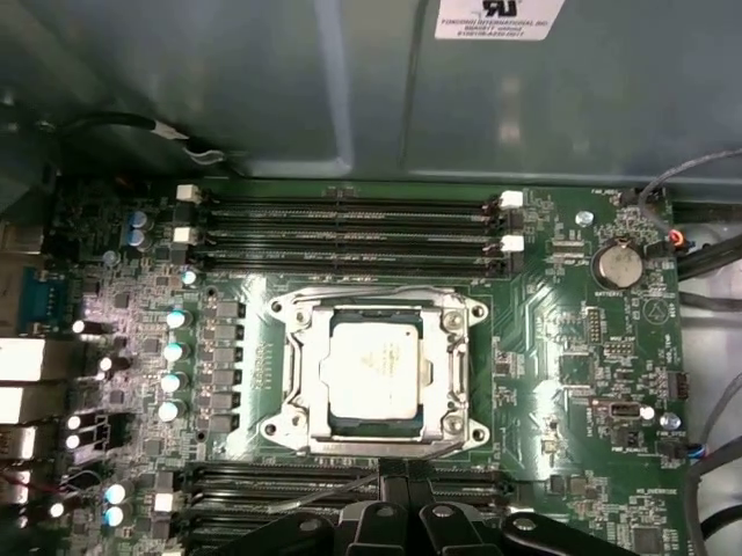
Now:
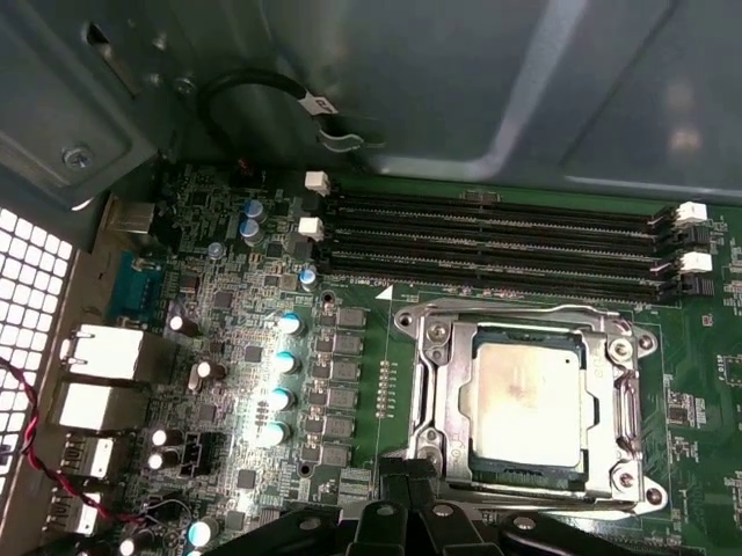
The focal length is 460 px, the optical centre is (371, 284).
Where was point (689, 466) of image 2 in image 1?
[509, 409]
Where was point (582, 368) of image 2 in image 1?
[420, 338]
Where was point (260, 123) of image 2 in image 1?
[127, 147]
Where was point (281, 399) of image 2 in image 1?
[173, 381]
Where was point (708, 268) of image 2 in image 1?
[520, 248]
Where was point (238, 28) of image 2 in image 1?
[73, 84]
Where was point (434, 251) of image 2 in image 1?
[299, 246]
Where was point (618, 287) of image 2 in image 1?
[456, 266]
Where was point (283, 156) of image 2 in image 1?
[163, 168]
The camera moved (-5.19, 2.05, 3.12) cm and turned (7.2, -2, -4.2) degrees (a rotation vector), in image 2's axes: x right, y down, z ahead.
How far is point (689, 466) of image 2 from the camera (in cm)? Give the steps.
In image 1: (509, 409)
Lens distortion: small
With the camera's turn undone = (509, 409) rotated by (-7.2, 2, 4.2) degrees = (521, 487)
Shift in x = 521 − 689 = -168 px
Pixels from centre = 521 − 371 = 150 px
Depth = (focal length × move right − pixels from centre × move ahead) / shift = (460 × (-5.19) − 150 × 3.12) / (-168) = (-2387.4 − 468) / (-168) = -2855.4 / (-168) = 17.0 cm
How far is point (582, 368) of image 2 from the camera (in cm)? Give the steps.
In image 1: (420, 338)
Lens distortion: small
With the camera's turn undone = (420, 338) rotated by (-7.2, 2, 4.2) degrees = (431, 402)
Shift in x = 431 − 582 = -151 px
Pixels from centre = 431 − 371 = 60 px
Depth = (focal length × move right − pixels from centre × move ahead) / shift = (460 × (-5.19) − 60 × 3.12) / (-151) = (-2387.4 − 187.2) / (-151) = -2574.6 / (-151) = 17.1 cm
